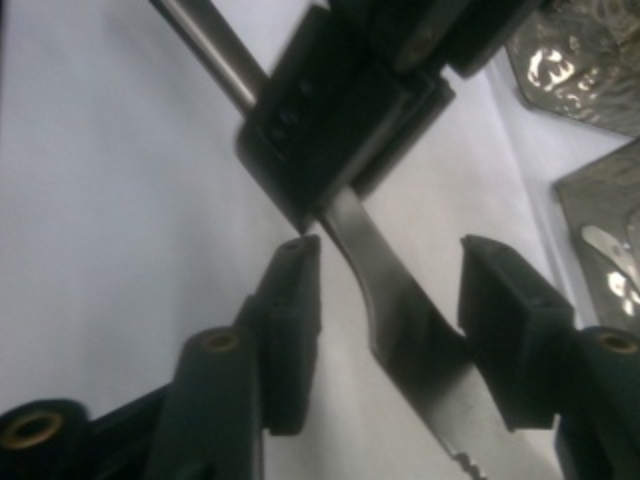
The distance from the camera to the surface at [521, 187] is 223 millimetres.
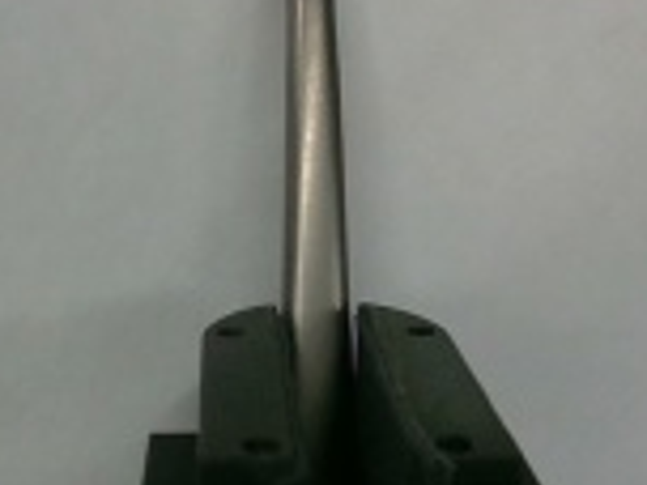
The distance from the camera to the surface at [125, 372] is 113 millimetres.
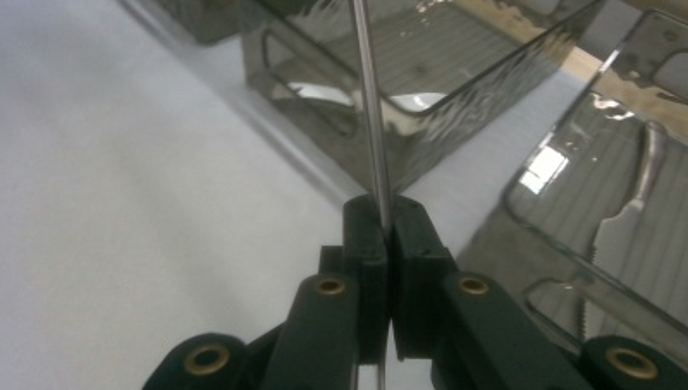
The distance from the camera to the surface at [592, 176] is 276 millimetres.
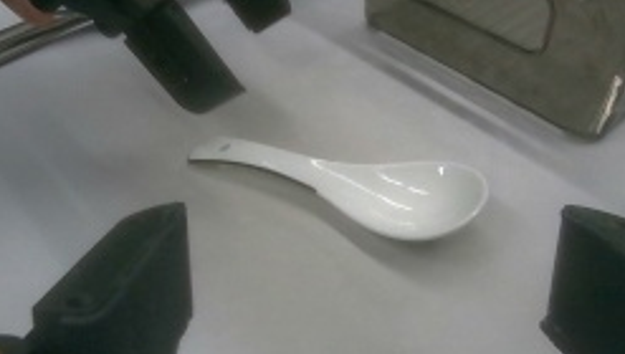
The distance from the camera to the spoon at [380, 193] is 234 millimetres.
